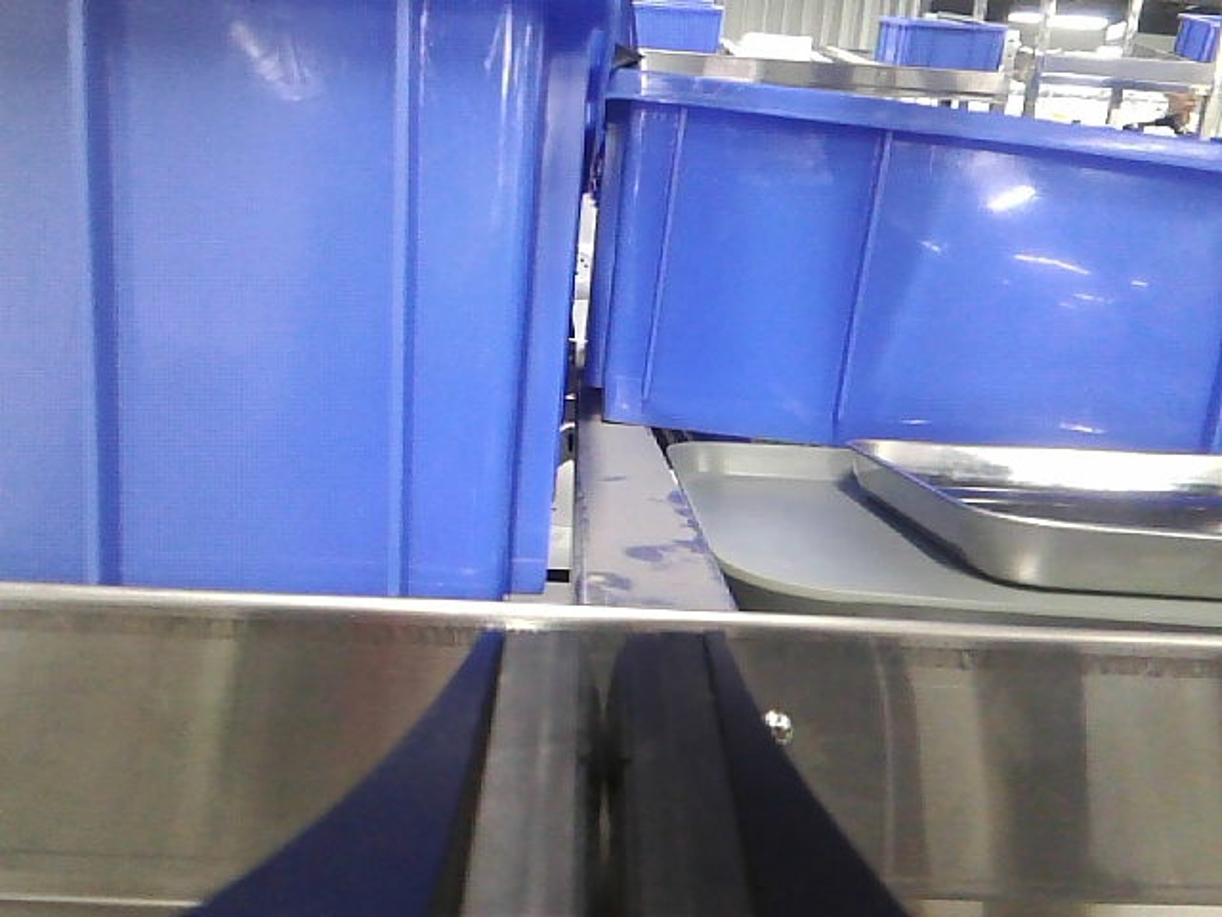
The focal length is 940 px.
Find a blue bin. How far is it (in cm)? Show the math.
Position in the image: (898, 268)
Edges: (897, 439), (932, 108)
Size in the image = √((932 - 897)² + (439 - 108)²) = 333 px
True size ≈ 16.2 cm
Distance = focal length × true size / size in the image = 940 × 16.2 / 333 = 45.7 cm
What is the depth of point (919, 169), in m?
0.471
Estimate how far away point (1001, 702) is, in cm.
22.3
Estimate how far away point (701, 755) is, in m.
0.085
